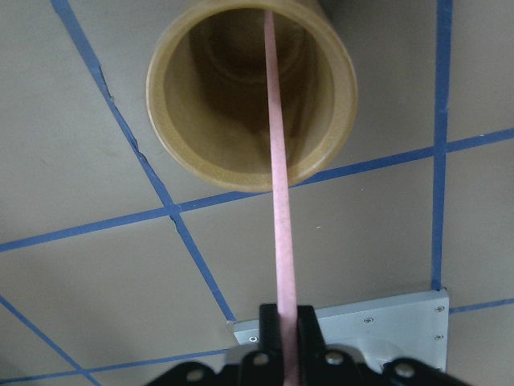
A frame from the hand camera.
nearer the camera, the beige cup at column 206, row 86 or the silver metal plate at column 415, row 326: The beige cup.
